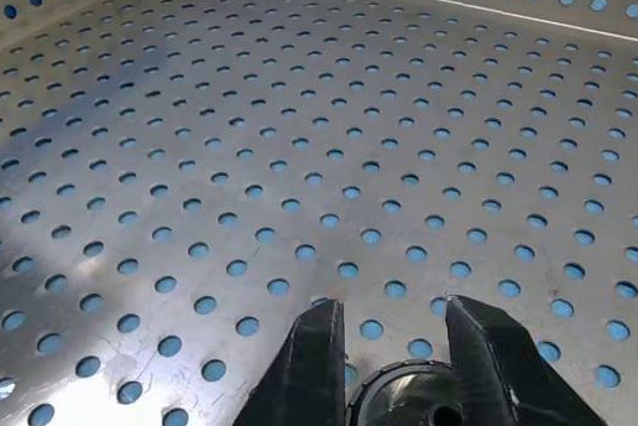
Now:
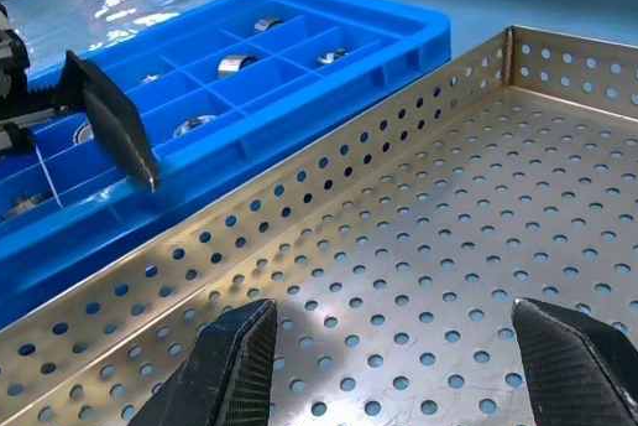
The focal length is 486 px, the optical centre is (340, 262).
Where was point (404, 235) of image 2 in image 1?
[58, 86]
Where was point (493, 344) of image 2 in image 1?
[142, 164]
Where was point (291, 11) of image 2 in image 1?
out of view
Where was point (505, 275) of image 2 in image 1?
[162, 105]
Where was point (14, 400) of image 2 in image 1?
out of view
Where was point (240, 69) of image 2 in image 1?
out of view
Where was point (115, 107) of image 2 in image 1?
out of view
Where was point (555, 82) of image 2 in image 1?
out of view
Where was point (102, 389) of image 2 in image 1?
out of view
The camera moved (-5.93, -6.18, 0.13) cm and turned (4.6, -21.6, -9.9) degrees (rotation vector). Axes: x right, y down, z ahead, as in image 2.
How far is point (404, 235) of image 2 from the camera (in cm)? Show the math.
Match in image 1: (58, 86)
Lens distortion: small
Corrected for the turn = (58, 86) rotated by (-4.6, 21.6, 9.9) degrees = (296, 122)
Shift in y = 122 - 235 = -113 px
Pixels from centre = 122 - 262 = -140 px
Depth = (focal length × move down - pixels from centre × move ahead) / shift = (486 × (-6.18) - (-140) × 0.13) / (-113) = (-3003.48 - (-18.2)) / (-113) = -2985.28 / (-113) = 26.4 cm
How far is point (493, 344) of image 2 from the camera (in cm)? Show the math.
Match in image 1: (142, 164)
Lens distortion: small
Corrected for the turn = (142, 164) rotated by (-4.6, 21.6, 9.9) degrees = (350, 195)
Shift in y = 195 - 344 = -149 px
Pixels from centre = 195 - 262 = -67 px
Depth = (focal length × move down - pixels from centre × move ahead) / shift = (486 × (-6.18) - (-67) × 0.13) / (-149) = (-3003.48 - (-8.71)) / (-149) = -2994.77 / (-149) = 20.1 cm
